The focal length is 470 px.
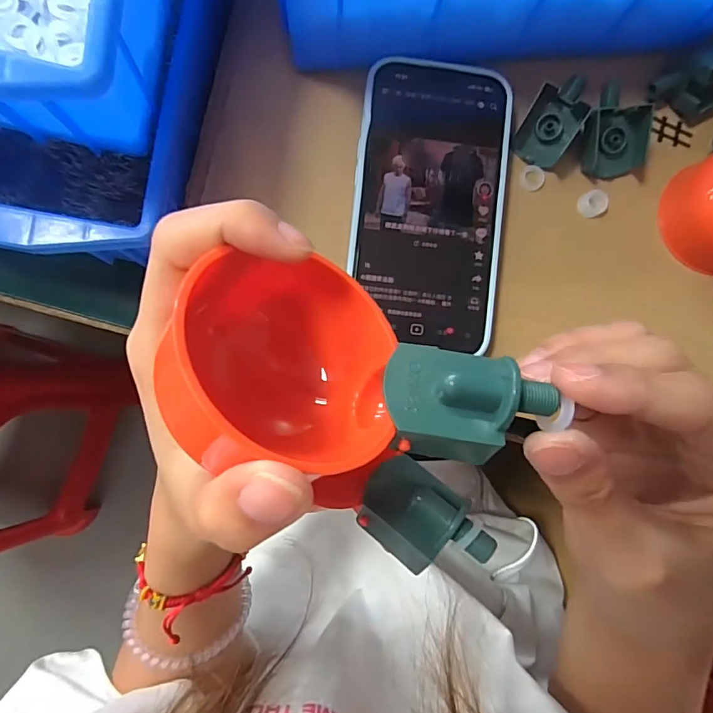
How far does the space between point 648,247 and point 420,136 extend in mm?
137

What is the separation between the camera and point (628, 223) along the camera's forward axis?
25.2 centimetres

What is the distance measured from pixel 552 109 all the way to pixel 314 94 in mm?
123

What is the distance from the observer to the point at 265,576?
0.357 m

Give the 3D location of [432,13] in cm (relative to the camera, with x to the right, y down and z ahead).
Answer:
(3.4, -15.4, 20.9)

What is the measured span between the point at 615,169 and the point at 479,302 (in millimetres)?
107

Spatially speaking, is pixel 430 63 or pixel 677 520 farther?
pixel 430 63

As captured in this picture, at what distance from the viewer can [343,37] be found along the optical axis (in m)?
0.217

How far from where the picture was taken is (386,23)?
0.213m

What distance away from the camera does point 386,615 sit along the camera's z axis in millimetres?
309

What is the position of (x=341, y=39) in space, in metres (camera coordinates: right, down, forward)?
(-0.007, -0.149, 0.219)

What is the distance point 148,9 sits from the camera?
18.9cm

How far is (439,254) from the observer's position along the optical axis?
9.21 inches

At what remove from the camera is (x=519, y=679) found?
243 mm

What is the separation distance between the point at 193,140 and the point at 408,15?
119 millimetres

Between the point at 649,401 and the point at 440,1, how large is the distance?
0.190m

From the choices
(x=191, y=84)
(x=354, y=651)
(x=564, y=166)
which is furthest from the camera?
(x=354, y=651)

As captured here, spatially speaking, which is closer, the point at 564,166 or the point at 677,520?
the point at 677,520

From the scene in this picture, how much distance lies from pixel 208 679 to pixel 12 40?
305 mm

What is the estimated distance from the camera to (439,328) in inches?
9.16

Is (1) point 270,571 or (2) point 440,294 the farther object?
(1) point 270,571

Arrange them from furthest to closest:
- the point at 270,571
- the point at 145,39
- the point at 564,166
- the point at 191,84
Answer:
the point at 270,571 > the point at 564,166 > the point at 191,84 > the point at 145,39

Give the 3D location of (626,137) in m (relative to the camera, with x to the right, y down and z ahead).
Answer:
(0.140, -0.113, 0.240)
